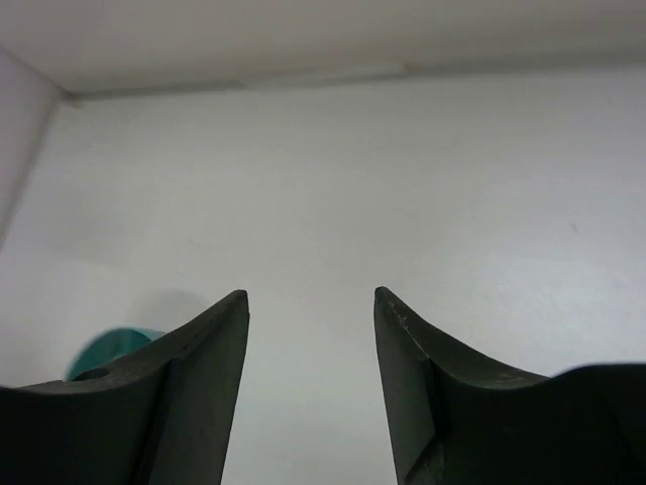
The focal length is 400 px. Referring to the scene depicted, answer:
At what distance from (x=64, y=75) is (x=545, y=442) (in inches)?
33.90

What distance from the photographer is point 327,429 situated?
0.394 m

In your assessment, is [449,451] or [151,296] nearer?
[449,451]

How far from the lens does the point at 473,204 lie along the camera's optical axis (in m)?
0.409

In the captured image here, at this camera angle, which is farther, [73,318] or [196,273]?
[73,318]

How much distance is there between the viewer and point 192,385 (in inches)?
3.28

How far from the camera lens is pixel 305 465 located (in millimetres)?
392

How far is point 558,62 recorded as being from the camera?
16.55 inches

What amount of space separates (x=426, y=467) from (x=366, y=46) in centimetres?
47.5

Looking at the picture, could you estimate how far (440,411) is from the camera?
0.062m

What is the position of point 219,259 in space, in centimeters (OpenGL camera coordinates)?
(-13.3, -1.7, -50.2)

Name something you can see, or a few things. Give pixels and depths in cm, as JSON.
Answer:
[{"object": "dish", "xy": [102, 349], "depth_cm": 42.4}]

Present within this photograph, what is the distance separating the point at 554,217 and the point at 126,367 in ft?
1.306

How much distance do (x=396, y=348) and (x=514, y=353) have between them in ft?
1.012

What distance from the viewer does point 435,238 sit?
0.412m

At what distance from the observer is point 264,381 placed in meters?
0.433

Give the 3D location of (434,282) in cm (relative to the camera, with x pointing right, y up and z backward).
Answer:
(11.0, -3.7, -40.0)

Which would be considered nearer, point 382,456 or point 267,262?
point 382,456
